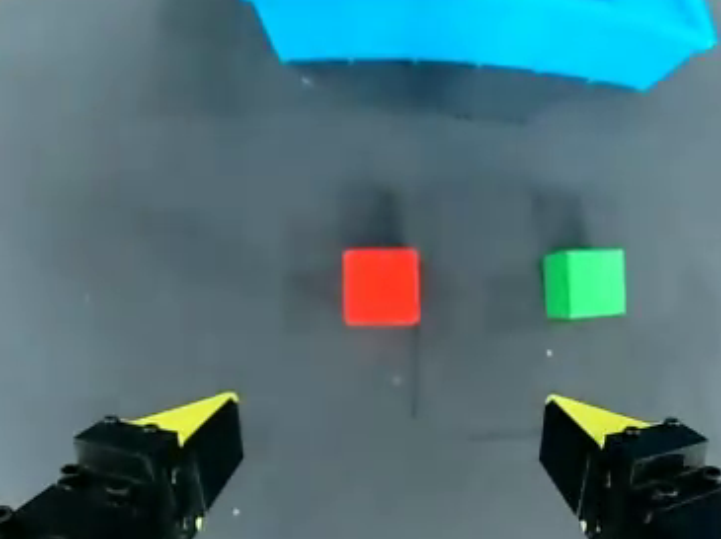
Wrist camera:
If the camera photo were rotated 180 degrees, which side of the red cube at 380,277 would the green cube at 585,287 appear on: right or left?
left
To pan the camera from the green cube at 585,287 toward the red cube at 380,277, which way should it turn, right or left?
left
